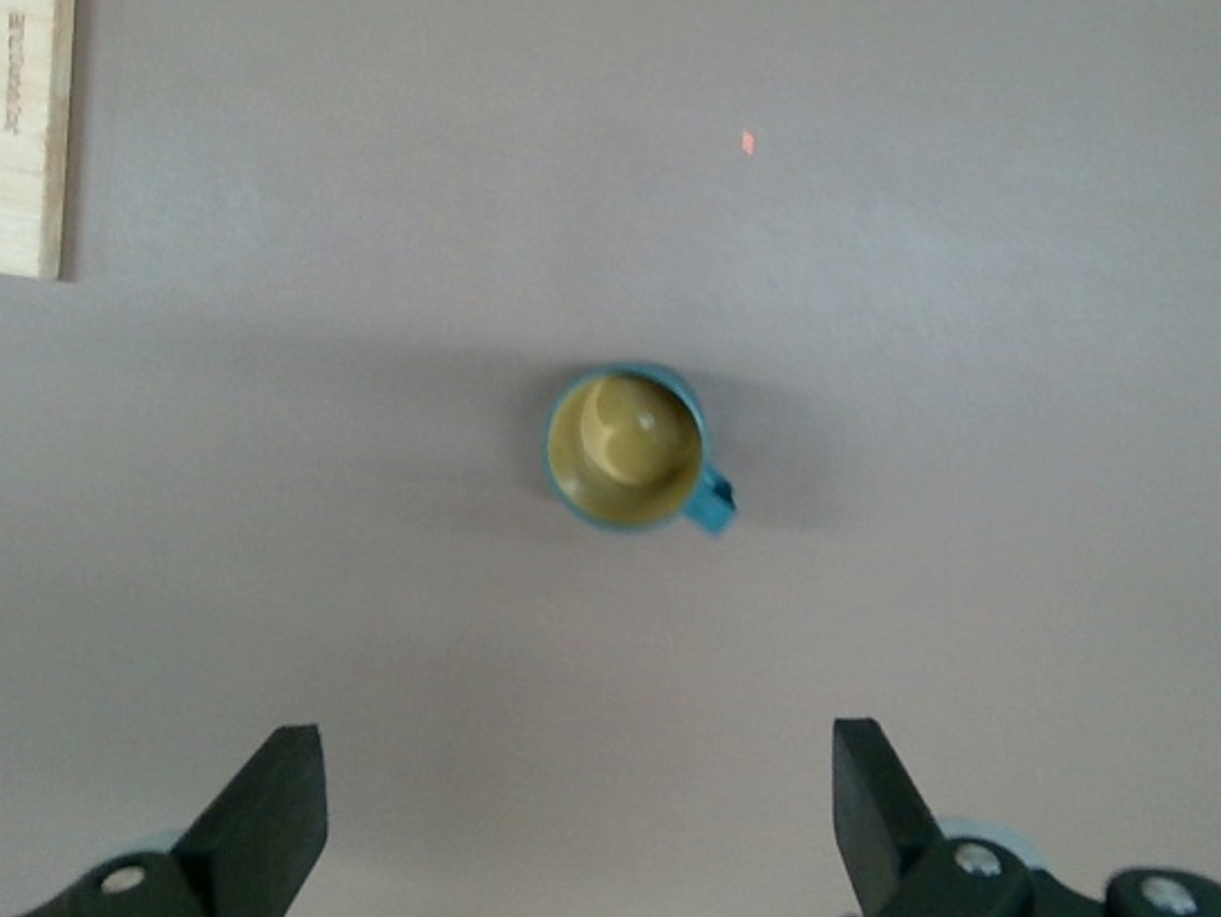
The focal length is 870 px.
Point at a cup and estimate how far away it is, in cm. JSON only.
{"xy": [627, 441], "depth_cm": 51.0}
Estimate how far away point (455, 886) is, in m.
0.57
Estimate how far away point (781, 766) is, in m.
0.53
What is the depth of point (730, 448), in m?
0.51
